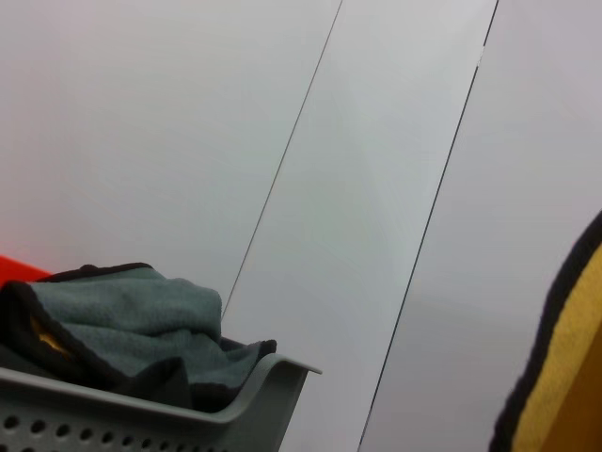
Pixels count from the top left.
Query: Where in the image do you see the grey-green cloth, and how far from the camera (in centimeters)? Not visible? Then just say 'missing'.
Result: (121, 311), 34.4 cm
